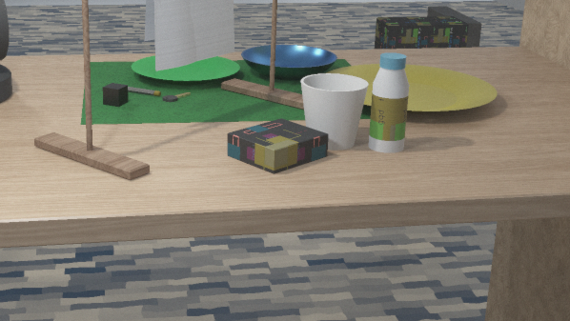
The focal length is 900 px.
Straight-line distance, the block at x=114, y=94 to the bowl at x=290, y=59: 0.3 meters.
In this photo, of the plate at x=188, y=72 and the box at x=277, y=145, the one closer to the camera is the box.
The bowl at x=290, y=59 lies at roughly 1.4 meters from the camera.
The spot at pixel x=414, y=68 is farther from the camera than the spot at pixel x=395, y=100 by 0.3 meters.
